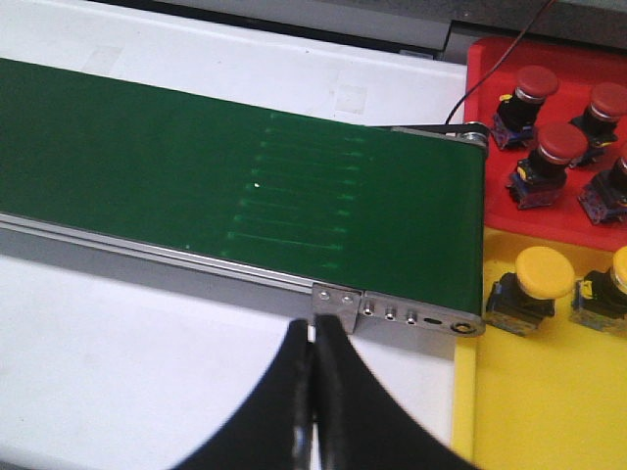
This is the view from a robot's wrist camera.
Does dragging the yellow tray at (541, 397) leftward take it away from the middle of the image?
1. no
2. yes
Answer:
1
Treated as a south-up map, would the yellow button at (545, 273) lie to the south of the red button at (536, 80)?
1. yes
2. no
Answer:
2
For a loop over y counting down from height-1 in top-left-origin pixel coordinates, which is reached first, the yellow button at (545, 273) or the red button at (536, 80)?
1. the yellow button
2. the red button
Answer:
1
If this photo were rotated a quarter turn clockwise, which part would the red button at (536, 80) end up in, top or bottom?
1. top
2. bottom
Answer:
2
